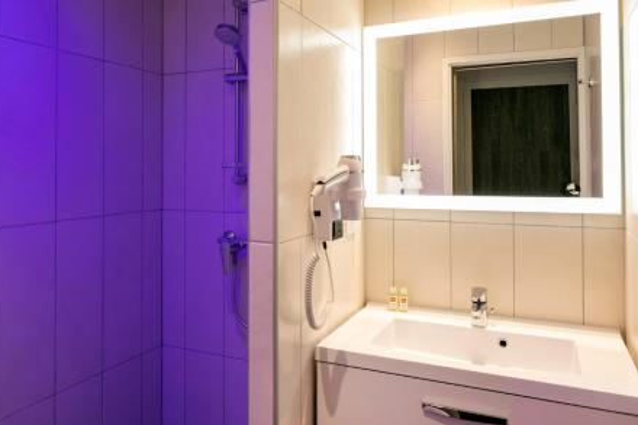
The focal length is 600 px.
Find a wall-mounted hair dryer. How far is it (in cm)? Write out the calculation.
Pixel: (331, 221)
Edge pixels: (309, 324), (348, 155)
Size in the image = sqrt((348 - 309)^2 + (324 - 155)^2) = 173 px
Actual size: about 42.1 cm
Depth = focal length * actual size / size in the image = 600 * 42.1 / 173 = 146.0 cm
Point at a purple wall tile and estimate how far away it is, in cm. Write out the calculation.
Pixel: (25, 316)
Edge pixels: (22, 406), (29, 227)
Size in the image = sqrt((29 - 22)^2 + (406 - 227)^2) = 179 px
Actual size: about 48.3 cm
Depth = focal length * actual size / size in the image = 600 * 48.3 / 179 = 161.9 cm
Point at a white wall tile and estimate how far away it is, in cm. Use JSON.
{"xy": [287, 356], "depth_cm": 133.6}
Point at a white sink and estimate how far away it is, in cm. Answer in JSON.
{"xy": [493, 357], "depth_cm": 155.0}
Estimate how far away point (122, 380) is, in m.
1.924
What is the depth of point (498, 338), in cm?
154.7
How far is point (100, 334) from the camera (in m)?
1.834
